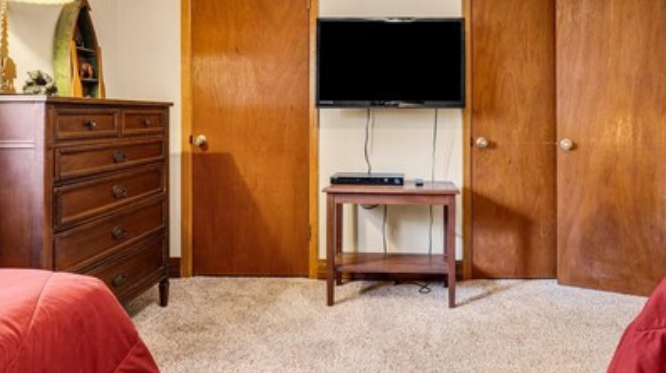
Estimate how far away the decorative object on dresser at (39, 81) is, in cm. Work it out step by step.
Edges: (21, 89), (57, 89)
Physical span ~ 15.0 cm
Span in the image = 57 - 21 = 36 px
Focal length ~ 480 px
Distance from the camera = focal length * physical span / span in the image = 480 * 15.0 / 36 = 200.0 cm
